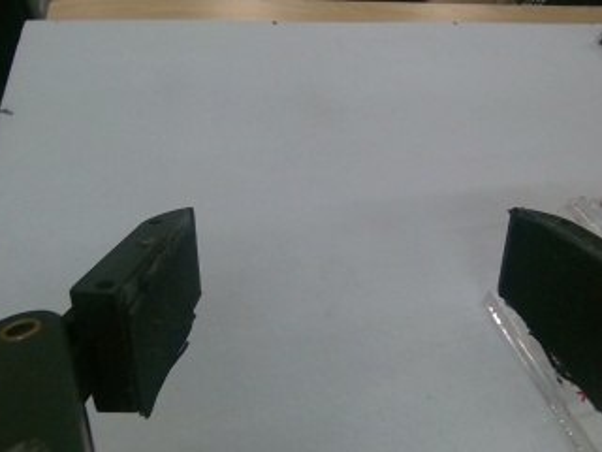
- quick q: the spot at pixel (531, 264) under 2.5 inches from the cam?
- No
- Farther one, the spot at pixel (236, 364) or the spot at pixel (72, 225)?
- The spot at pixel (72, 225)
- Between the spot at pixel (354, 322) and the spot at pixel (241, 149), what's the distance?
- 5.1 inches
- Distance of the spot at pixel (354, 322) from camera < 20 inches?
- Yes
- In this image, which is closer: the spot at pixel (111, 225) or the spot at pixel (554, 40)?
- The spot at pixel (111, 225)
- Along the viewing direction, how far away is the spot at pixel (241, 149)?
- 10.0 inches
